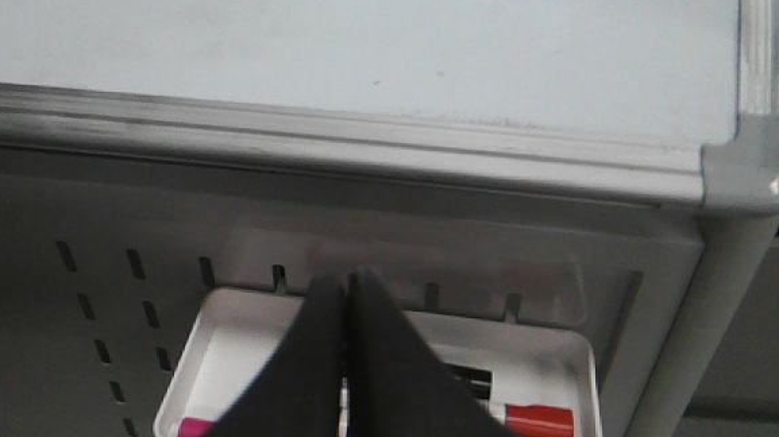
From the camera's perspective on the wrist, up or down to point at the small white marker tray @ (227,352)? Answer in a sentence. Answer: That's a move down.
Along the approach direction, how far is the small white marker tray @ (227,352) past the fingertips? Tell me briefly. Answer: Roughly 18.9 centimetres.
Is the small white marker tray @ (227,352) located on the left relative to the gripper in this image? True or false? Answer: True.
